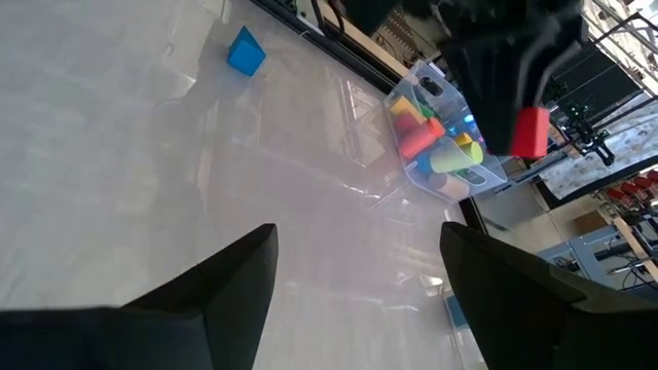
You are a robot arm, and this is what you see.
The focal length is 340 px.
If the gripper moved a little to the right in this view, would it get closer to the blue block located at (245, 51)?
no
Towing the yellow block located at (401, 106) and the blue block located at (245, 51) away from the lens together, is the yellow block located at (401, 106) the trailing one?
no
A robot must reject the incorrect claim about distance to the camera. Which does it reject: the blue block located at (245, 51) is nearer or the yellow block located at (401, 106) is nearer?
the yellow block is nearer
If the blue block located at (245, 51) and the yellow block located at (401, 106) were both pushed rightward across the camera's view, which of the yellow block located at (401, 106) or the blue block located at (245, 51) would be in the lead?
the yellow block
